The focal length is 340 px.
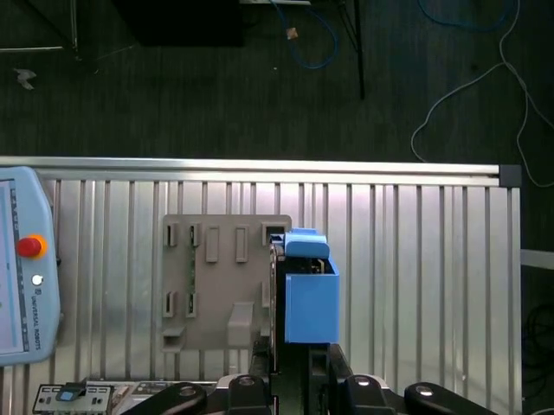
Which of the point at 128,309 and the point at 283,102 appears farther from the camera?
the point at 283,102

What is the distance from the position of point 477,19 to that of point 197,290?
5.392 ft

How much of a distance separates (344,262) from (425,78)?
1198mm

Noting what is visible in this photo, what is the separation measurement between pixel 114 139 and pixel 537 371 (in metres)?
1.986

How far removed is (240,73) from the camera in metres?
1.400

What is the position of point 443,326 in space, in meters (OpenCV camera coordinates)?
(0.279, 0.193, 0.570)

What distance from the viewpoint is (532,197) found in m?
1.448

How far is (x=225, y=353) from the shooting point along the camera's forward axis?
55.3 cm

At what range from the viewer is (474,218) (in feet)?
1.899

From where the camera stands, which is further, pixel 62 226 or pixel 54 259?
pixel 62 226

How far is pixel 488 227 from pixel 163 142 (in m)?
1.184

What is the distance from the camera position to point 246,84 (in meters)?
1.398

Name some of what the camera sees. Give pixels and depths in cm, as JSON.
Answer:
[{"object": "grey fixture plate", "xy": [217, 277], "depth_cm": 54.8}, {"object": "disk", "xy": [309, 295], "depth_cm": 12.2}, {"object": "teach pendant", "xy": [22, 269], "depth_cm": 50.6}]

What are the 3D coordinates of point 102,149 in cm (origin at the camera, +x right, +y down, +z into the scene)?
(-70.1, -25.2, 136.3)

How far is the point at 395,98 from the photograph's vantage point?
1.424 m

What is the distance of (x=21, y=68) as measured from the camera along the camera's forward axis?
135.9 centimetres

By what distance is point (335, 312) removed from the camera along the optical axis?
0.123 m

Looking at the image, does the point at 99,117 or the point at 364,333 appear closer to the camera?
the point at 364,333
